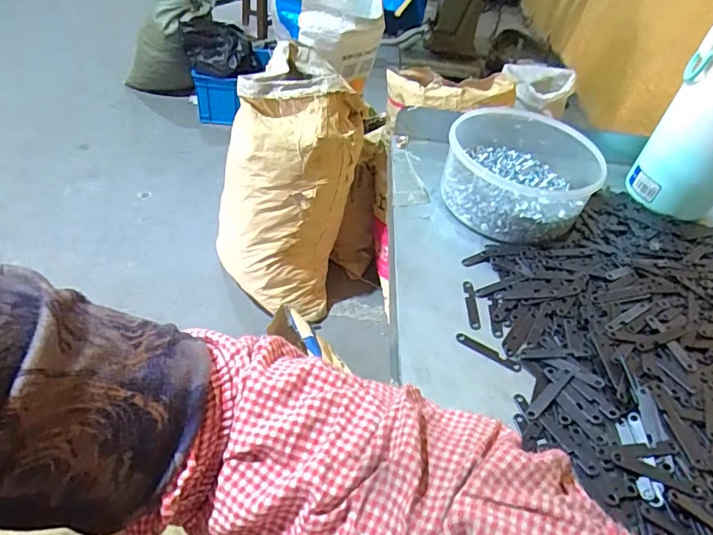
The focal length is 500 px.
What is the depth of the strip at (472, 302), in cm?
42.2
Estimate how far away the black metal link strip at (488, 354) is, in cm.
38.6
